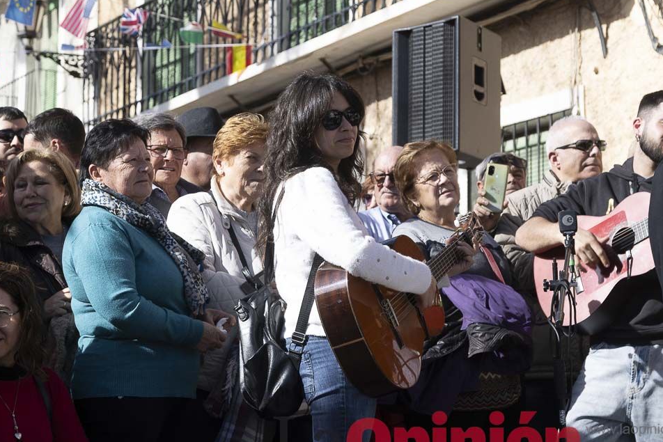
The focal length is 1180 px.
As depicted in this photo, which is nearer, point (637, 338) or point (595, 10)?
point (637, 338)

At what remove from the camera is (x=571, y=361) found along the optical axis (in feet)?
17.5

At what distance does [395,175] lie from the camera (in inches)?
239

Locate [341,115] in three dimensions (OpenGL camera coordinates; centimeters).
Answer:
(4, 40, -453)

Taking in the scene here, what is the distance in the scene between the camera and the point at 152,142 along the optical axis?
19.9 ft

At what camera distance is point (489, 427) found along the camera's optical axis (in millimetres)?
5681

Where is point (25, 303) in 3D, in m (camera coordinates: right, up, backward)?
(-1.23, -0.33, -4.76)

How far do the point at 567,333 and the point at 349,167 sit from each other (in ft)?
4.66

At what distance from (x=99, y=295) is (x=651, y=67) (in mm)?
6165

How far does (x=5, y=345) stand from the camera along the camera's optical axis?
4.67m

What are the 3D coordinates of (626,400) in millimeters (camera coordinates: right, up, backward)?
(1323, -806, -5280)

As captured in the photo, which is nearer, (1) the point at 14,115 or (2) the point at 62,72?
(1) the point at 14,115

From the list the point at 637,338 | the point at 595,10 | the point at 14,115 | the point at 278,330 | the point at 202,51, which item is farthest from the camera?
the point at 202,51

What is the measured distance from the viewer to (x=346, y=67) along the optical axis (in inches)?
519

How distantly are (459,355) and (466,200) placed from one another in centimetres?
549

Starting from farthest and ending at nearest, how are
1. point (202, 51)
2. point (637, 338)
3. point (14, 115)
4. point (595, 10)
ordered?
point (202, 51)
point (595, 10)
point (14, 115)
point (637, 338)

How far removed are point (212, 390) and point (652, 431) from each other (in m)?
1.94

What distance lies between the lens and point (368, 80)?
13060 mm

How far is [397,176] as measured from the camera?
605cm

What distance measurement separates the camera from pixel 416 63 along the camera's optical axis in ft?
27.5

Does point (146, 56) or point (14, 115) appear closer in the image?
point (14, 115)

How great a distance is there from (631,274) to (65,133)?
122 inches

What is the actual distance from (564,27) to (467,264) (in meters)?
5.68
